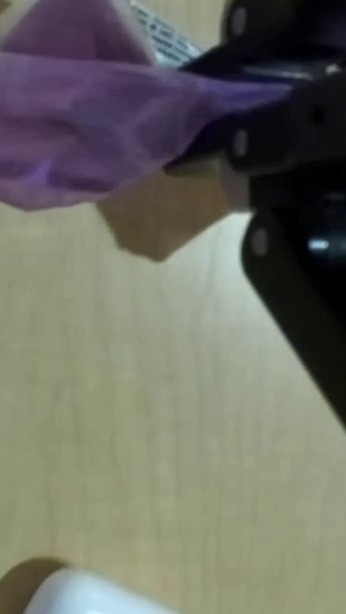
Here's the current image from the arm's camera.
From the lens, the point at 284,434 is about 24.6cm away.
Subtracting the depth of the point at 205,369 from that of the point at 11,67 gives -9.2cm.
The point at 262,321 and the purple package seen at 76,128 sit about 11.3cm from each other.
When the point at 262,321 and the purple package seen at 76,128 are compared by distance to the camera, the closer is the purple package seen at 76,128.
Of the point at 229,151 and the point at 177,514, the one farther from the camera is the point at 177,514.
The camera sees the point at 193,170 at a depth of 15.2cm.
